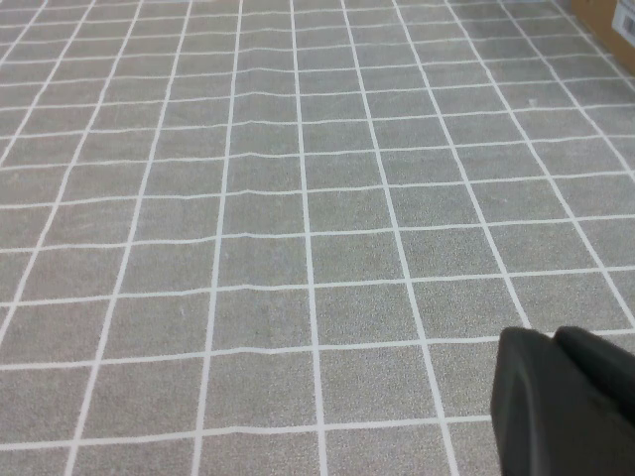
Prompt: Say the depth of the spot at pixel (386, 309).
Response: 0.251 m, roughly.

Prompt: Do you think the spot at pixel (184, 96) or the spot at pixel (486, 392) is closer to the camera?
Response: It looks like the spot at pixel (486, 392) is nearer.

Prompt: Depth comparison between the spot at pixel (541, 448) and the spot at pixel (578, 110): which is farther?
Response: The spot at pixel (578, 110) is the more distant one.

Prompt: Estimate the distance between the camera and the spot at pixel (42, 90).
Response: About 0.418 m from the camera.

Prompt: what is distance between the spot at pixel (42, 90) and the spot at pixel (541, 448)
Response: It comes to 0.429 m.

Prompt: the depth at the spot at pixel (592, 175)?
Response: Estimated at 0.310 m.

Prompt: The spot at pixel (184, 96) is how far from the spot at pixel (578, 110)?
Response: It's about 0.248 m.

